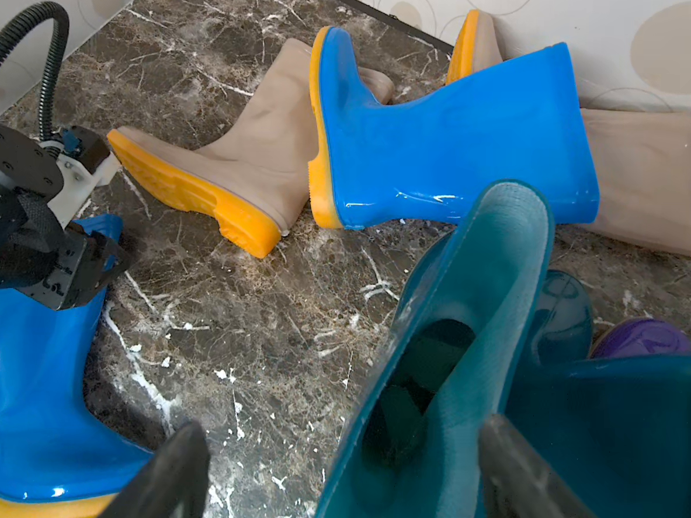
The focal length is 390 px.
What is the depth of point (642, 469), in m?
0.17
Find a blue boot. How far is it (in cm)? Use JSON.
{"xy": [407, 160], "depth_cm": 40.6}
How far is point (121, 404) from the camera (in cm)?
40.5
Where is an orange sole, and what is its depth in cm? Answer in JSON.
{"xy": [186, 192], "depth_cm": 43.6}
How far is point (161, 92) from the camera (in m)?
0.56
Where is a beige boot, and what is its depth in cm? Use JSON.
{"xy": [240, 180], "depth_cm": 42.9}
